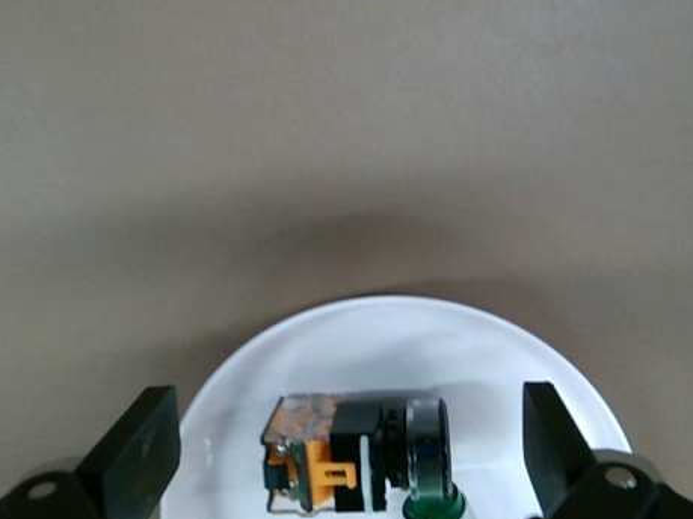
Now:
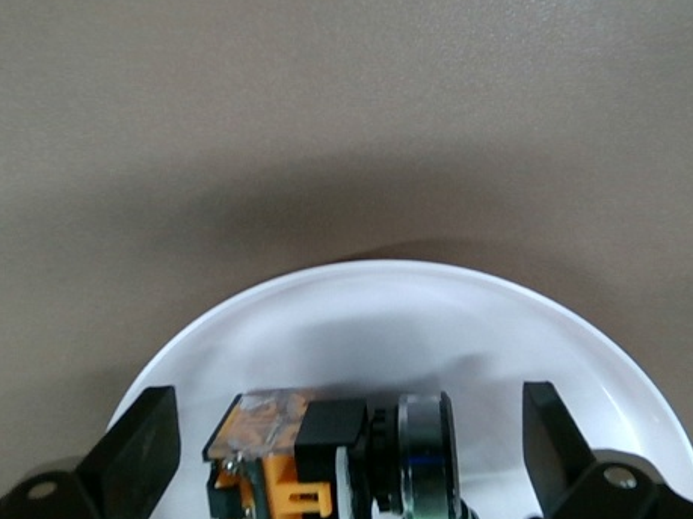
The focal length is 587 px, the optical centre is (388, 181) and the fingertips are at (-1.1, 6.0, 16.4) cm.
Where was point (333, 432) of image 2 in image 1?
[358, 425]
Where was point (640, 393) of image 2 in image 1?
[591, 404]
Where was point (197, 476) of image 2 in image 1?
[252, 456]
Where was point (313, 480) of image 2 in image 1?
[342, 460]
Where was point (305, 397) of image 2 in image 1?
[334, 400]
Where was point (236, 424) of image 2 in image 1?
[282, 418]
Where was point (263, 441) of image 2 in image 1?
[304, 431]
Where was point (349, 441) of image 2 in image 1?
[370, 431]
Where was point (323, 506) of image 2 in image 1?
[350, 480]
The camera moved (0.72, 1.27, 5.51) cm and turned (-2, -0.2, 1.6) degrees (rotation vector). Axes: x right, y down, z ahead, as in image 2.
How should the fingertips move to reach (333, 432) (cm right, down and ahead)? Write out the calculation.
Match in image 1: (358, 425)
Lens distortion: small
With the camera's turn undone = (358, 425) rotated by (2, 0.2, -1.6) degrees = (367, 402)
Parallax in x = 367 − 333 = 34 px
Pixels from centre = 367 − 388 = -21 px
Depth = (focal length × move right − pixels from centre × move ahead) ÷ parallax = (587 × 0.72 − (-21) × 5.51) ÷ 34 = (422.64 − (-115.71)) ÷ 34 = 538.35 ÷ 34 = 15.8 cm
Right of the camera = (x − centre x) × depth ÷ focal length = (333 − 388) × 15.8 ÷ 587 = -1.5 cm
Down from the camera = (y − centre y) × depth ÷ focal length = (432 − 181) × 15.8 ÷ 587 = 6.8 cm
From the fingertips = (right, down, depth) − fingertips = (-1.5, 6.8, 15.8) − (-1.1, 6.0, 16.4) = (-0.4, 0.8, -0.6) cm
Between the fingers? yes
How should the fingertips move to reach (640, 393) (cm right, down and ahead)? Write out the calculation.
Match in image 1: (591, 404)
Lens distortion: small
With the camera's turn undone = (591, 404) rotated by (2, 0.2, -1.6) degrees = (597, 375)
Parallax in x = 597 − 640 = -43 px
Pixels from centre = 597 − 388 = 209 px
Depth = (focal length × move right − pixels from centre × move ahead) ÷ parallax = (587 × 0.72 − 209 × 5.51) ÷ (-43) = (422.64 − 1151.59) ÷ (-43) = -728.95 ÷ (-43) = 17.0 cm
Right of the camera ≈ 7.4 cm
Down from the camera ≈ 6.2 cm
From the fingertips = (right, down, depth) − fingertips = (7.4, 6.2, 17.0) − (-1.1, 6.0, 16.4) = (8.5, 0.2, 0.6) cm
Between the fingers? no
